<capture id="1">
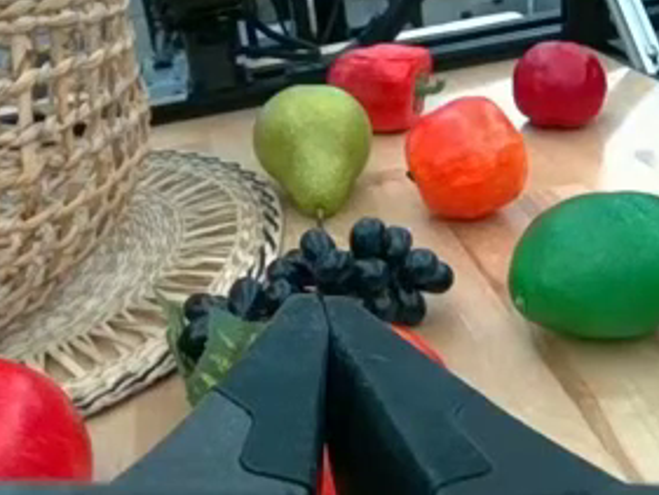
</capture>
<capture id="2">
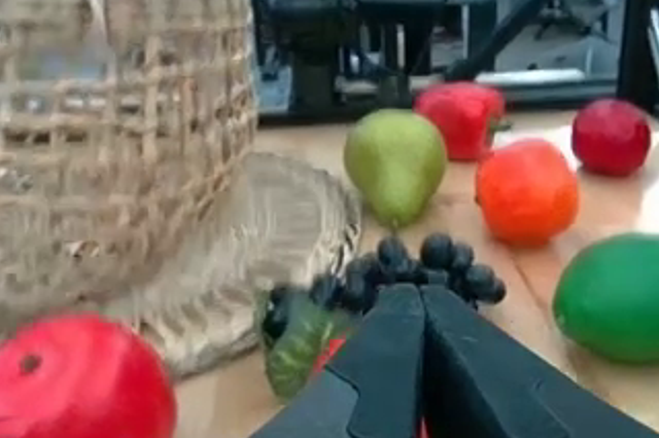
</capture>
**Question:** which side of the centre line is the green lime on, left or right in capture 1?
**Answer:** right

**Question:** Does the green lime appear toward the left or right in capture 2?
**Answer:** right

